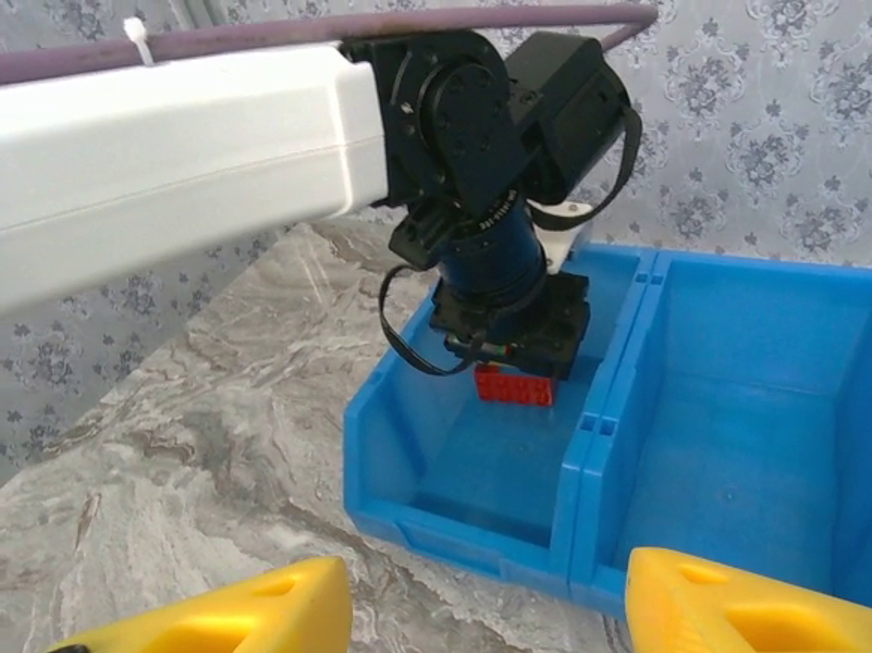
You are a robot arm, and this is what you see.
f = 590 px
**Question:** Against the red lego near [515, 386], is the bin near [594, 428] nearer to or farther from the camera? Reply closer or farther. Format: JSON
**Answer:** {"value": "closer"}

**Question:** Can you confirm whether the gripper is to the right of the bin near [594, 428]? Format: JSON
**Answer:** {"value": false}

**Question:** which way should the gripper go, right or left, to give the red lego near [515, 386] more room? Format: JSON
**Answer:** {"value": "left"}

